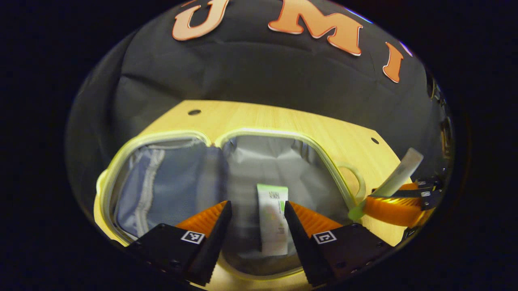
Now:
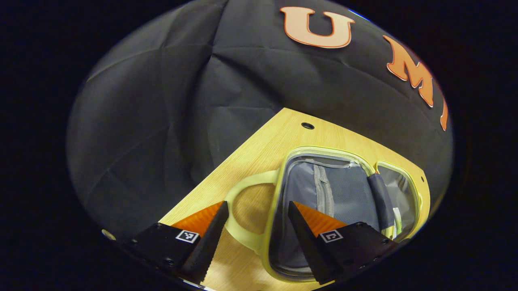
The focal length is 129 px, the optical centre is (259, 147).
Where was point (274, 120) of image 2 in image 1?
[164, 116]
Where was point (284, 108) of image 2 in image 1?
[182, 101]
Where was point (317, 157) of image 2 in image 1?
[161, 142]
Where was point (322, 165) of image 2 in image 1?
[162, 149]
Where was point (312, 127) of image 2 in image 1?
[199, 112]
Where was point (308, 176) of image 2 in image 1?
[145, 162]
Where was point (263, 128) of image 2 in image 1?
[151, 127]
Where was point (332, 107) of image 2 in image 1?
[220, 87]
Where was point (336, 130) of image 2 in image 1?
[229, 109]
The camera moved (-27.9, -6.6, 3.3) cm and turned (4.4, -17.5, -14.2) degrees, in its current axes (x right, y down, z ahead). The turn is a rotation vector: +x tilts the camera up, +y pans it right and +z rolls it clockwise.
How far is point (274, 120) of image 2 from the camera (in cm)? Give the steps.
Match in image 1: (164, 116)
Lens distortion: too large to triangulate
Depth ≈ 53.4 cm
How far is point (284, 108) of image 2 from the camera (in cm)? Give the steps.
Match in image 1: (182, 101)
Lens distortion: too large to triangulate
Depth ≈ 65.5 cm
